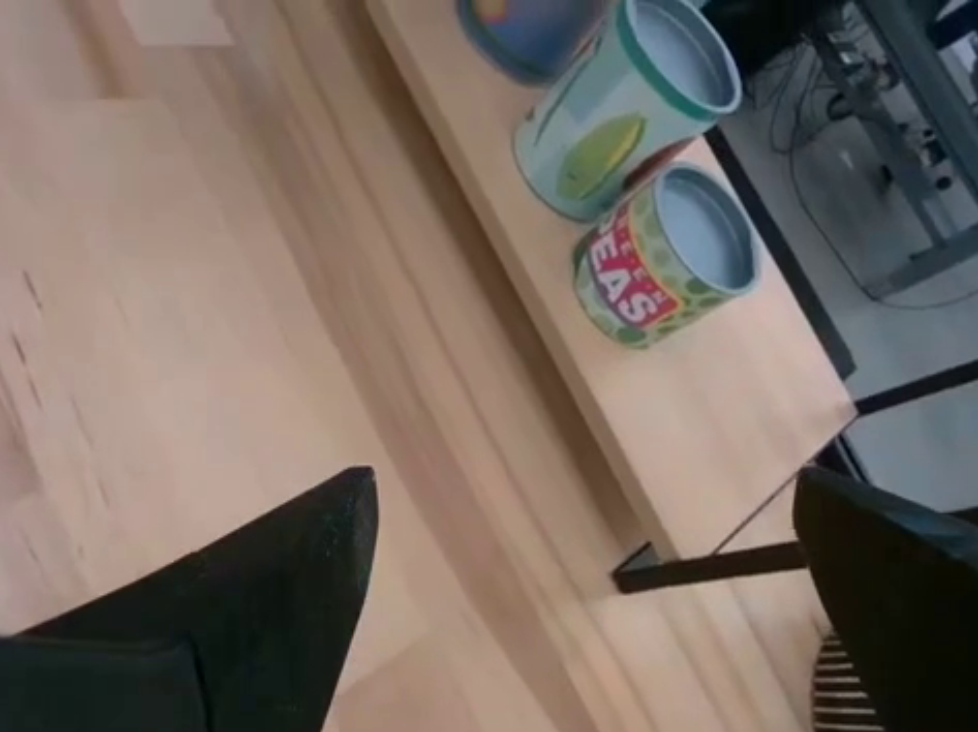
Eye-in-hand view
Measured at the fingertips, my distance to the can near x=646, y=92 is 21 cm.
